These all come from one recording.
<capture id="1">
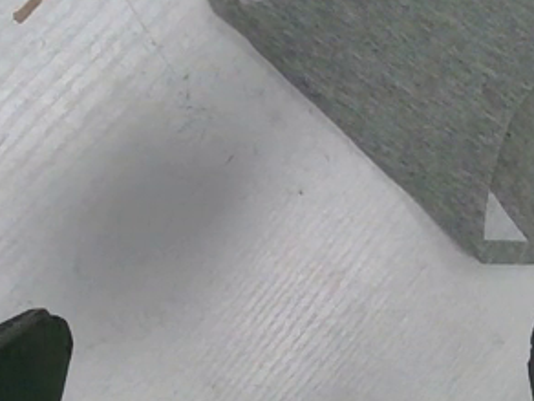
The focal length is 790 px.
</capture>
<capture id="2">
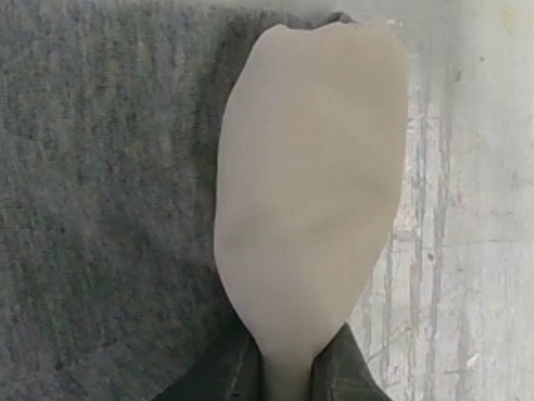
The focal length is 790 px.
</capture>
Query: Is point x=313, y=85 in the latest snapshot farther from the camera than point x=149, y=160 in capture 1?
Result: No.
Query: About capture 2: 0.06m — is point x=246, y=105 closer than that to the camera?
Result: No.
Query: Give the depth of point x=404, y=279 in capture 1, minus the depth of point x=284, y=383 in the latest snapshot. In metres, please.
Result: 0.162
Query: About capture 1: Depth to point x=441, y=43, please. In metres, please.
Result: 0.277
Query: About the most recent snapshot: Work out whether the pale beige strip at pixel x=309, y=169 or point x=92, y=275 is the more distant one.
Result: point x=92, y=275
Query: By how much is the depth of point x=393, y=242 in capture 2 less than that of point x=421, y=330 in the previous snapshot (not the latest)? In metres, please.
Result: 0.130
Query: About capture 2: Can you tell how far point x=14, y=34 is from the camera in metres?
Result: 0.144
